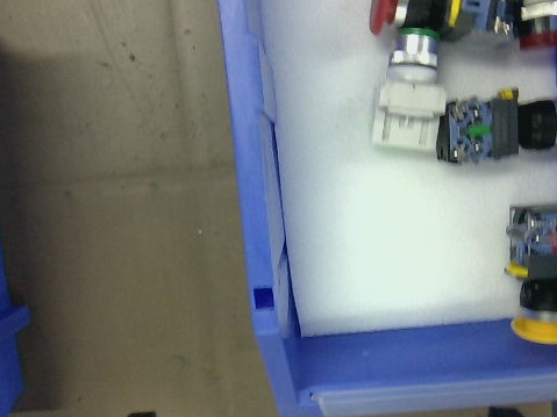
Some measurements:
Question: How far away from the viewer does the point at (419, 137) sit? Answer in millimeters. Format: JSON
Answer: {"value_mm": 309}

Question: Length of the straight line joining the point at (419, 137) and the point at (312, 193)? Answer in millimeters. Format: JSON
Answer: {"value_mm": 76}

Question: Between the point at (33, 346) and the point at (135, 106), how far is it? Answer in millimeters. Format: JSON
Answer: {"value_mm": 190}

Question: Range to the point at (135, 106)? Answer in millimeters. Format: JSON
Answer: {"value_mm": 363}

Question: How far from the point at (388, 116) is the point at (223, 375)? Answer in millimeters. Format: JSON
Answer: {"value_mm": 215}

